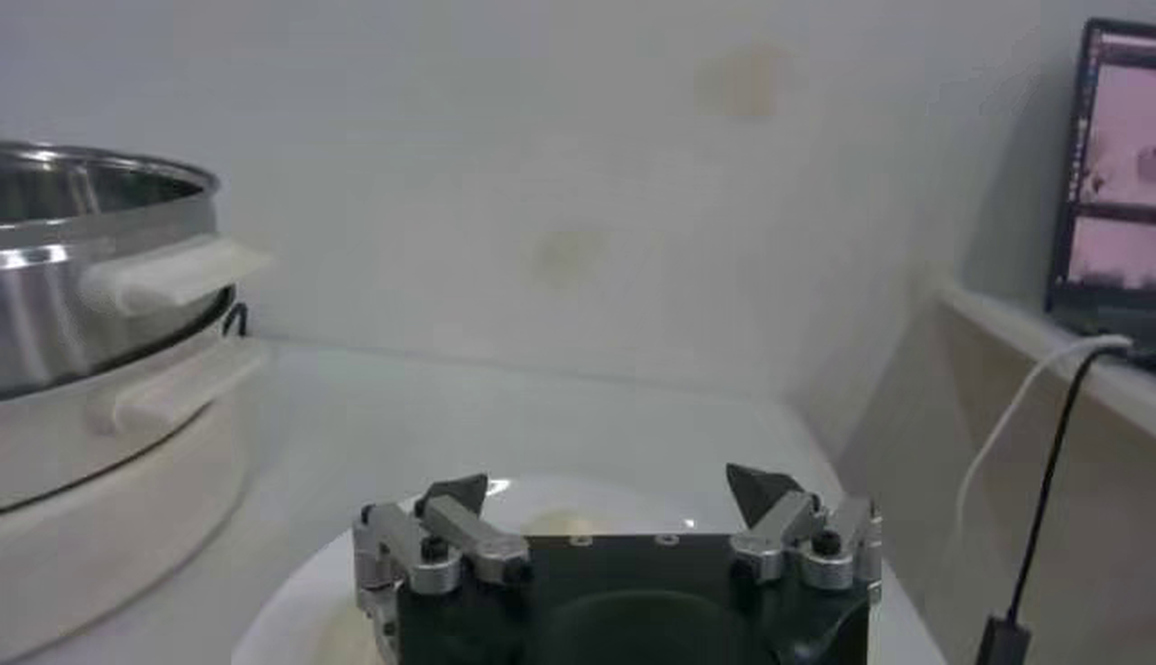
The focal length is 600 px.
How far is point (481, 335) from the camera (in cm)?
64.7
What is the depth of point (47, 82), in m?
0.58
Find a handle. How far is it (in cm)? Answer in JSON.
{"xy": [154, 402], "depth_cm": 30.7}
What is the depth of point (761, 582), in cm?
14.8
